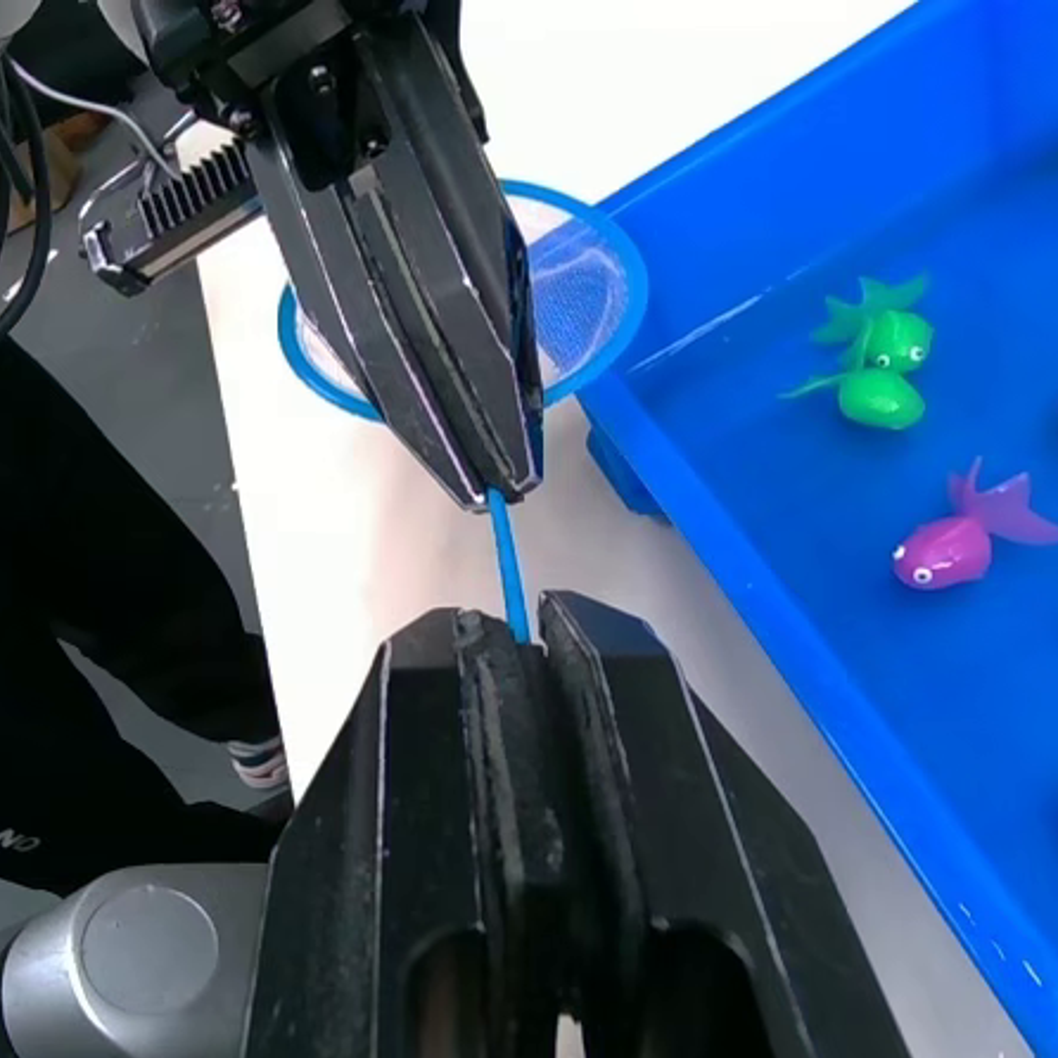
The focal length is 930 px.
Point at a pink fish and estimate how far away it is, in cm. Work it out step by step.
Pixel: (950, 551)
Opposite edges: (895, 556), (1027, 496)
Apparent size = sqrt((1027 - 895)**2 + (556 - 496)**2) = 145 px
Actual size ~ 3.8 cm
Distance from the camera = focal length * actual size / apparent size = 930 * 3.8 / 145 = 24.4 cm
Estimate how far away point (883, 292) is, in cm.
27.3
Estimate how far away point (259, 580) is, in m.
0.374
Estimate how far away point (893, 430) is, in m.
0.261
